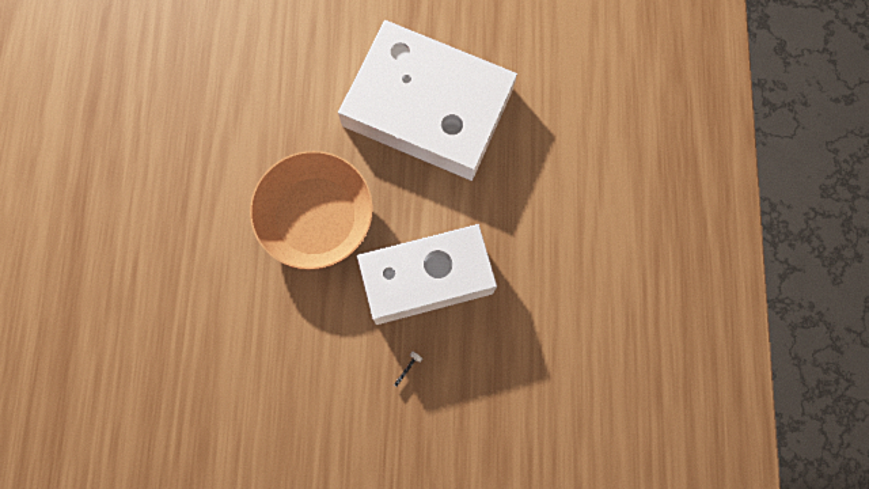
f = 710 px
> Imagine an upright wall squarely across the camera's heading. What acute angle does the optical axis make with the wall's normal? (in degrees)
77 degrees.
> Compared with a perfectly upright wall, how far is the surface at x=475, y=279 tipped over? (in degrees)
90 degrees.
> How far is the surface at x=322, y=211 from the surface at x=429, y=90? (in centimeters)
12.4cm.
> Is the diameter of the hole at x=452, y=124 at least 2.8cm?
No.
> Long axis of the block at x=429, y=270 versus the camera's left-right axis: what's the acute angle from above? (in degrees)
15 degrees.
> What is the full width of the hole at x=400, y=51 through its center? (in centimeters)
1.6cm.
